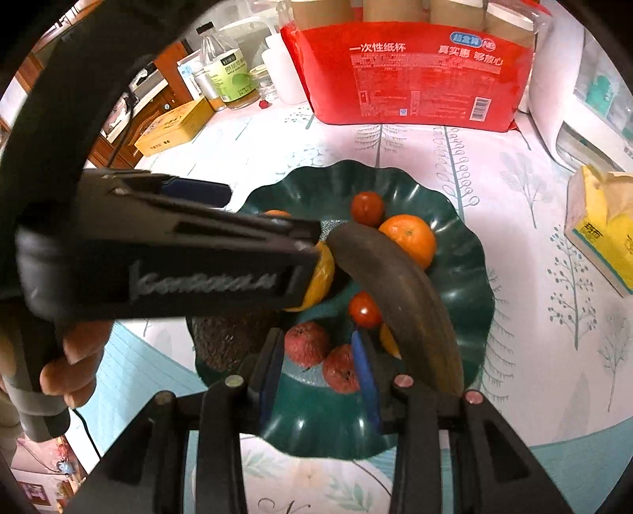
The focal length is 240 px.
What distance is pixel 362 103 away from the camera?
230 millimetres

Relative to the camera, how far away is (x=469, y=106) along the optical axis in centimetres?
19.4

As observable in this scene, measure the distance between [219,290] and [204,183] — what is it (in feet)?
0.393

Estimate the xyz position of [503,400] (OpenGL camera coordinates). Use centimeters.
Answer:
(14.5, -10.0, -12.6)

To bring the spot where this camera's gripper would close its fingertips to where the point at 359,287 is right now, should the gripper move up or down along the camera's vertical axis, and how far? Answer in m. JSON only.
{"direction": "up", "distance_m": 0.024}

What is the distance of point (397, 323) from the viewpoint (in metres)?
0.118

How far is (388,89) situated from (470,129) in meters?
0.126

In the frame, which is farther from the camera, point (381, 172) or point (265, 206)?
point (265, 206)

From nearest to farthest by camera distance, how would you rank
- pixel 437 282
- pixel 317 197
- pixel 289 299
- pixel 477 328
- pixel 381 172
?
pixel 289 299 → pixel 477 328 → pixel 437 282 → pixel 381 172 → pixel 317 197

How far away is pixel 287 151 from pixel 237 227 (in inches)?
9.84

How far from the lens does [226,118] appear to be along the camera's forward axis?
36.5cm

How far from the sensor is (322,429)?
5.59 inches

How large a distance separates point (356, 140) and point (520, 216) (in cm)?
20.4

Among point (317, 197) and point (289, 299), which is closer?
point (289, 299)

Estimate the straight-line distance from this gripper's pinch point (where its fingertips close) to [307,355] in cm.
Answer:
2.8

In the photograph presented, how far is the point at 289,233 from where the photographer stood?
0.106 metres

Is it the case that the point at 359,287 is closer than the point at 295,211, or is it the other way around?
the point at 359,287

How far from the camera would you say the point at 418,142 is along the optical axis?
0.236 m

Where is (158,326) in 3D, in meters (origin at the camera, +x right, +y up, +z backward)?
(-0.179, -0.061, -0.224)

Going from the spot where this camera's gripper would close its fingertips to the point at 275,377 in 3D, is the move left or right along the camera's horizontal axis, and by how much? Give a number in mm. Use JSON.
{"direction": "left", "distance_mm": 18}

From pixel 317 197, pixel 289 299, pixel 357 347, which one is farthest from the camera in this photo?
pixel 317 197

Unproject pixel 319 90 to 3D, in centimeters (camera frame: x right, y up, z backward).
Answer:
(0.2, 21.1, -22.3)

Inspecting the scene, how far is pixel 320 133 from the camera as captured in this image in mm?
276

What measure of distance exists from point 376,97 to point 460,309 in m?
0.239

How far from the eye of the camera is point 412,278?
0.384 feet

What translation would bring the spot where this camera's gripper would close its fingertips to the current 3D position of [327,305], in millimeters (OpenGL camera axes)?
(7, 11, -55)

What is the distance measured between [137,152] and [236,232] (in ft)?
4.698
